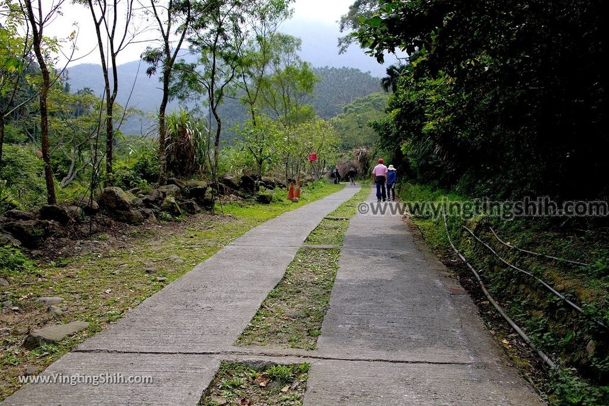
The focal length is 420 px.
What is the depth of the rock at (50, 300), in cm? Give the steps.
Edges: (38, 300), (62, 299)
Actual span ≈ 25.6 cm
Span in pixels = √((62 − 38)² + (300 − 299)²) = 24 px
Depth = focal length × actual span / span in pixels = 420 × 25.6 / 24 = 448.0 cm
